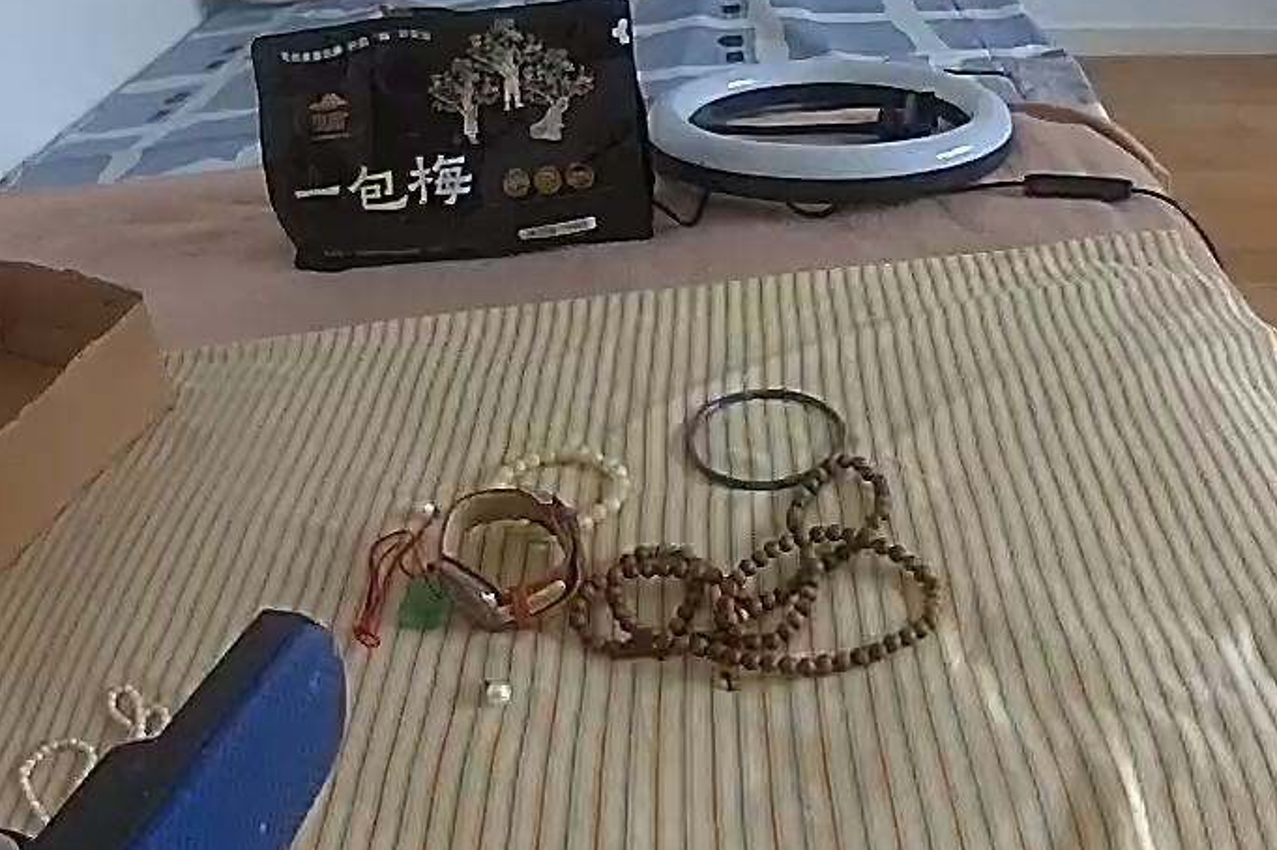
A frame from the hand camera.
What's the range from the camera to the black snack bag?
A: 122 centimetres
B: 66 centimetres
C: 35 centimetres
B
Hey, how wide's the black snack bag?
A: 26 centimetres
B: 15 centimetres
B
